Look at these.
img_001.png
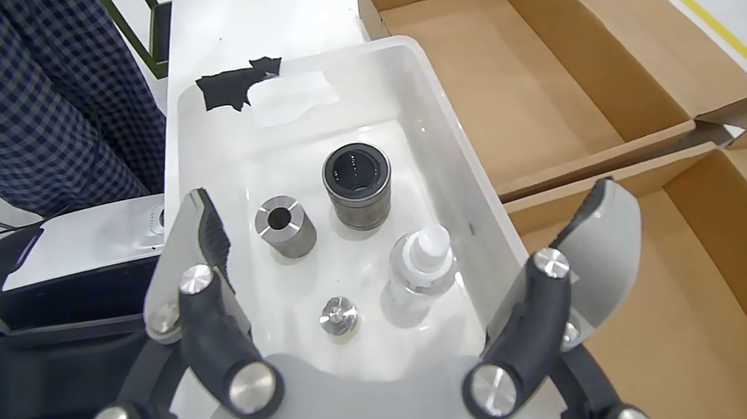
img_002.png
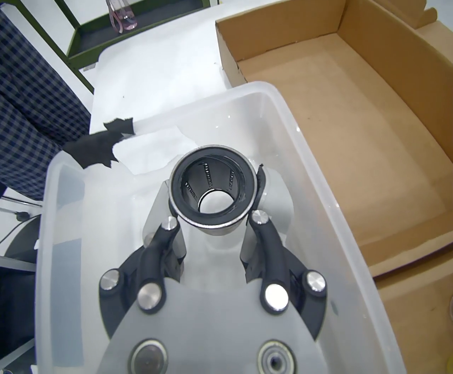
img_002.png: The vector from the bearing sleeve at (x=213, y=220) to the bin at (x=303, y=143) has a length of 7.2 cm.
